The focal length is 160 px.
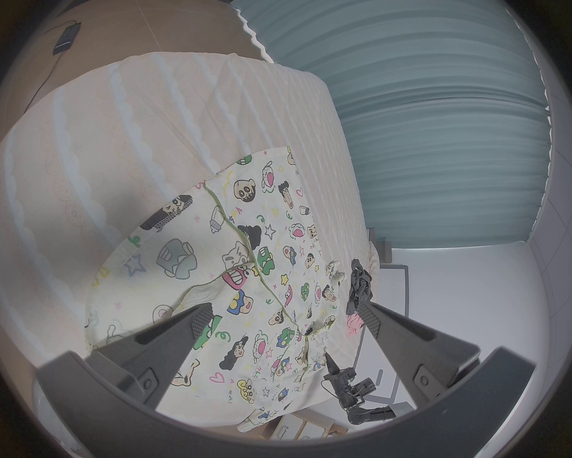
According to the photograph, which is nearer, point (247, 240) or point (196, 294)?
point (196, 294)

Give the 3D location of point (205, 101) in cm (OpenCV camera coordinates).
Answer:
(-12.2, -19.5, 17.7)

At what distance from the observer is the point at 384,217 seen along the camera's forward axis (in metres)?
1.632

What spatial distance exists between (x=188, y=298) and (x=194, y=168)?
0.160 meters

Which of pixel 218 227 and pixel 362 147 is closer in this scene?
pixel 218 227

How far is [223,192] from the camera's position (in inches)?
8.01

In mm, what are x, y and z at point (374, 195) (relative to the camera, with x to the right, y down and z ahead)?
(941, -360, 1502)

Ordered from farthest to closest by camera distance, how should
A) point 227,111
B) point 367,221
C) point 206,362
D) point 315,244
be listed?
point 367,221, point 315,244, point 227,111, point 206,362

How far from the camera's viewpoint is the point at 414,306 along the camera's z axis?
4.019 ft

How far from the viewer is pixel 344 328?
0.718 metres

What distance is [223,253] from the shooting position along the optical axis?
7.94 inches

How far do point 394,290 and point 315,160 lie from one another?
1.732 meters

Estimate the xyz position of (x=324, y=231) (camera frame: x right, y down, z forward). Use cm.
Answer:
(12.6, 0.8, 50.3)

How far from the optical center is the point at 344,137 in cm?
96.5

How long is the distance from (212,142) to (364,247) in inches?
52.10

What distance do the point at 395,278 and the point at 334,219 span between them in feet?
5.116

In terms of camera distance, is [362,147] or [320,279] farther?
[362,147]

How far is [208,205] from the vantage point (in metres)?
0.187

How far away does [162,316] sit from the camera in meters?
0.126

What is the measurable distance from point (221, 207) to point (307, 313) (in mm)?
346

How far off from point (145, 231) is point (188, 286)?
79 mm

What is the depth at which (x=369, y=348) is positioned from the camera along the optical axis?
113.6 centimetres

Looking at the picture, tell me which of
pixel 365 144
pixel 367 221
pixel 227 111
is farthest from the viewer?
pixel 367 221
